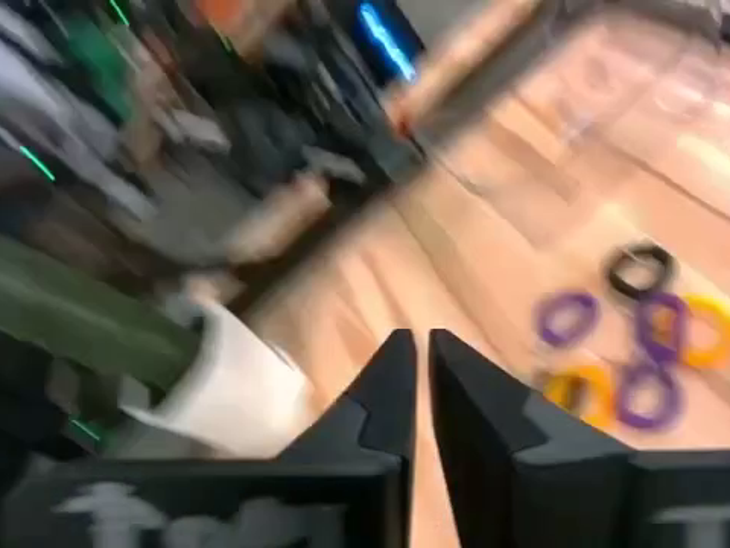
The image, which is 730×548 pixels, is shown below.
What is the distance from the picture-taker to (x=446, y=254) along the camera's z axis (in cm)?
55.2

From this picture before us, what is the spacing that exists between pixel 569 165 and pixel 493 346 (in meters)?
0.21

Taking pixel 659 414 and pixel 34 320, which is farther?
pixel 34 320

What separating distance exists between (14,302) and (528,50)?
2.007 ft

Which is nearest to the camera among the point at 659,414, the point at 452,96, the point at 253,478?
the point at 253,478

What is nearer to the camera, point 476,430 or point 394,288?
point 476,430

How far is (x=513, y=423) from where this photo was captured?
6.4cm

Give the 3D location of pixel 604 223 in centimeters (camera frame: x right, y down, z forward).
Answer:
(22.1, -4.7, 44.7)

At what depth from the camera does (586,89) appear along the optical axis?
539mm

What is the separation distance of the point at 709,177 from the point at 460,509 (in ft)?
1.45

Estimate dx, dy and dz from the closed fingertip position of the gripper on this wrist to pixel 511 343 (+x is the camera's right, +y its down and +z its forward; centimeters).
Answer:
(12.0, 4.5, 34.1)

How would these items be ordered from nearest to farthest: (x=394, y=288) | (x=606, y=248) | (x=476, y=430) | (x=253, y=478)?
(x=253, y=478), (x=476, y=430), (x=606, y=248), (x=394, y=288)

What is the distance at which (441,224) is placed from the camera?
0.58 metres

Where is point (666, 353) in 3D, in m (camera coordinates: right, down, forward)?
(0.225, 0.059, 0.359)

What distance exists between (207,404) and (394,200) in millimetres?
341

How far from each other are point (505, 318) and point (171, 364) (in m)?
0.33

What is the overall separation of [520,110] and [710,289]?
1.029 ft

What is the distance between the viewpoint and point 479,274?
20.06 inches

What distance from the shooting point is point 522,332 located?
44.8cm

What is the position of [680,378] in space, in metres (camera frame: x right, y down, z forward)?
(0.230, 0.076, 0.350)

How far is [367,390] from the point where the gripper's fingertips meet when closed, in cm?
3.6

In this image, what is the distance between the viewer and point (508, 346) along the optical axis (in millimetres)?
449

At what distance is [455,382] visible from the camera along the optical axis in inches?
3.22

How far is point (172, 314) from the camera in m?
0.57

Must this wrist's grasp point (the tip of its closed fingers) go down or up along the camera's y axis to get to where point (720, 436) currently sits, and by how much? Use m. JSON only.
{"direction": "down", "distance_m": 0.090}

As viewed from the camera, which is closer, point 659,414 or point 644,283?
point 659,414

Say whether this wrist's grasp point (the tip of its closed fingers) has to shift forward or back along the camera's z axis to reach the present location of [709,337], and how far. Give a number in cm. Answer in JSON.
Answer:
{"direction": "forward", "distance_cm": 24.1}
